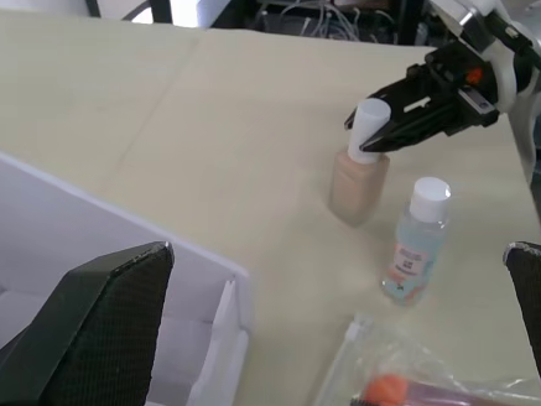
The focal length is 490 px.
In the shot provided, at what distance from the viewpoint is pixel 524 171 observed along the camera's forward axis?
18.61 inches

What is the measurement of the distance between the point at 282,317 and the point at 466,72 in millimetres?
219

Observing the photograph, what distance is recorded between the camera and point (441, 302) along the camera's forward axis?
358mm

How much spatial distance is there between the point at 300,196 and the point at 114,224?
20.9 centimetres

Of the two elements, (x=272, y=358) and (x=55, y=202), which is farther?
(x=272, y=358)

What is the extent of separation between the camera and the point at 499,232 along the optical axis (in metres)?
0.409

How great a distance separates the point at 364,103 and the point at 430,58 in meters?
0.061

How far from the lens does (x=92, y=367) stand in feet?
0.217

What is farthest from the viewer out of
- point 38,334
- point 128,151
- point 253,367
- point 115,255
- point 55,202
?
point 128,151

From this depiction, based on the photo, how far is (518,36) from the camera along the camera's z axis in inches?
12.09

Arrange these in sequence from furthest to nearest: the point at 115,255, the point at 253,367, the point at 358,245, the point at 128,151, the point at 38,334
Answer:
the point at 128,151 → the point at 358,245 → the point at 253,367 → the point at 115,255 → the point at 38,334

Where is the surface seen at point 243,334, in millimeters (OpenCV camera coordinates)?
(-18, 86, 316)

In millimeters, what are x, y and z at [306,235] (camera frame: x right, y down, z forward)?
(30, 27, 409)

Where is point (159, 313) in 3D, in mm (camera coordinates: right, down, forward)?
(-21, 21, 94)

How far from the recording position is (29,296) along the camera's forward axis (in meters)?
0.328

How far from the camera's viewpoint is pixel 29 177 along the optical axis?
0.861 feet

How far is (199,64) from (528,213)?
421 millimetres

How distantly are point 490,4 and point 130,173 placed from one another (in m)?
0.335

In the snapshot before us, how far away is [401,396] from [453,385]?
0.038 meters

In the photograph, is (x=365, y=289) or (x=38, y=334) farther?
(x=365, y=289)

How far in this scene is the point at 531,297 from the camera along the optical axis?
0.088 meters

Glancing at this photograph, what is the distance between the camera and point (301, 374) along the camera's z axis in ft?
1.040

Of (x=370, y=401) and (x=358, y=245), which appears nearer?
(x=370, y=401)
